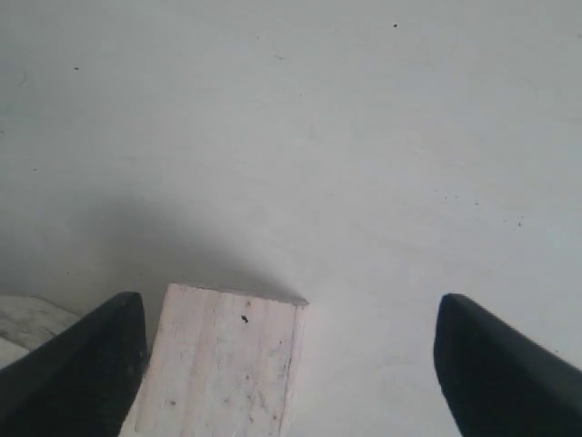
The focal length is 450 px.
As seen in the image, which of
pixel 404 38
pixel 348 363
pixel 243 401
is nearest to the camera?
pixel 243 401

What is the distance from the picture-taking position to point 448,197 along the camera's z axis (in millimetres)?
245

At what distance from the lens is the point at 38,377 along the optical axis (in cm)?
7.7

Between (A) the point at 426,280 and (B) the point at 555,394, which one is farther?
(A) the point at 426,280

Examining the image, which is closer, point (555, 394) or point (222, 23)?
point (555, 394)

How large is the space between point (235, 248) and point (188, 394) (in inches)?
3.42

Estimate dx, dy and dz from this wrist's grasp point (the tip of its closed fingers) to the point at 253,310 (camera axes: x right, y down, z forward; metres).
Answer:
(-0.014, 0.012, 0.057)

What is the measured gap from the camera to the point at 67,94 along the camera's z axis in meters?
0.269

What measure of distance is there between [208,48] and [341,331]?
18.0 cm

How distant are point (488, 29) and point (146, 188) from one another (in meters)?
0.218

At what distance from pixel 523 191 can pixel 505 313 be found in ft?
0.215

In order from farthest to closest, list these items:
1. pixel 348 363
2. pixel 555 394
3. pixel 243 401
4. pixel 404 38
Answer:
pixel 404 38 → pixel 348 363 → pixel 243 401 → pixel 555 394

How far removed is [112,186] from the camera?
25.7cm

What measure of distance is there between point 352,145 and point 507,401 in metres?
0.180

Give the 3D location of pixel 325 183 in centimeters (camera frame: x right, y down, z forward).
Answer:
(2.0, -1.0, 24.9)

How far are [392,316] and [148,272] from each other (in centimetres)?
13.3

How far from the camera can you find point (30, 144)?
265 mm

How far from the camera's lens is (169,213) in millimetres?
252

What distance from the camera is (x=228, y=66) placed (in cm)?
26.6

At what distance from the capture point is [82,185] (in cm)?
25.9

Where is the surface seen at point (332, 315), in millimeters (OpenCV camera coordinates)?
(22, 60, 236)

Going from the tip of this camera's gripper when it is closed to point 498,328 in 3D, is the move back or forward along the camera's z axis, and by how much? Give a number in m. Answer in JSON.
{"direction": "back", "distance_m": 0.023}

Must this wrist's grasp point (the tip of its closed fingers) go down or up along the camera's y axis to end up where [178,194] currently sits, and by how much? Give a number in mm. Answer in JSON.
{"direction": "up", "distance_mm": 36}

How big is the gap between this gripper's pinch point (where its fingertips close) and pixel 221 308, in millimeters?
65

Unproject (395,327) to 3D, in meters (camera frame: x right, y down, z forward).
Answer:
(0.055, 0.065, 0.233)

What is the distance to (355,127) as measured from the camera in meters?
0.254
